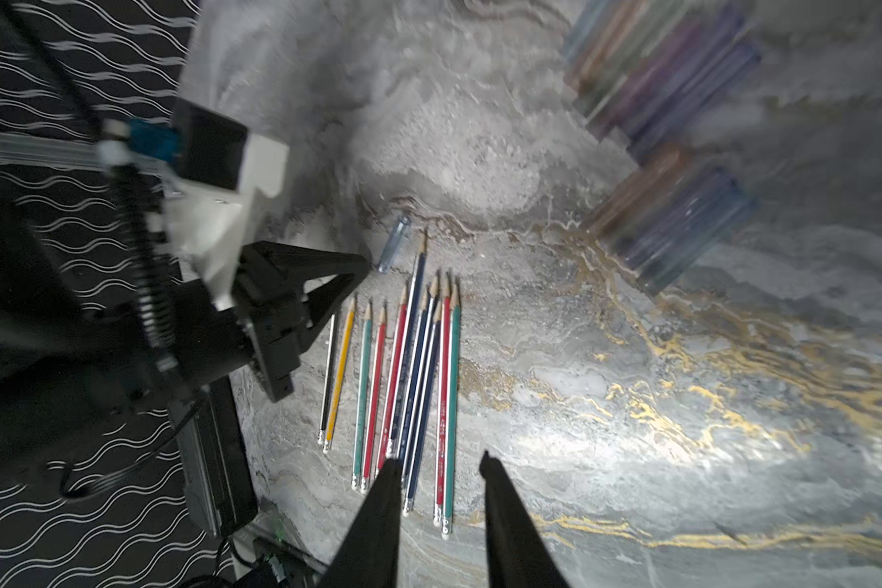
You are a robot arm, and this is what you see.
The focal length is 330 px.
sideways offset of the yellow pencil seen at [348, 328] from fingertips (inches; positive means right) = -3.6
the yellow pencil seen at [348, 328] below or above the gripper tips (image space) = above
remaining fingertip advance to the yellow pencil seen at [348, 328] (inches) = 7.7
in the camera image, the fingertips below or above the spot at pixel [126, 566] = above
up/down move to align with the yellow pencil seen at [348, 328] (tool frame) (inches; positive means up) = -3.0
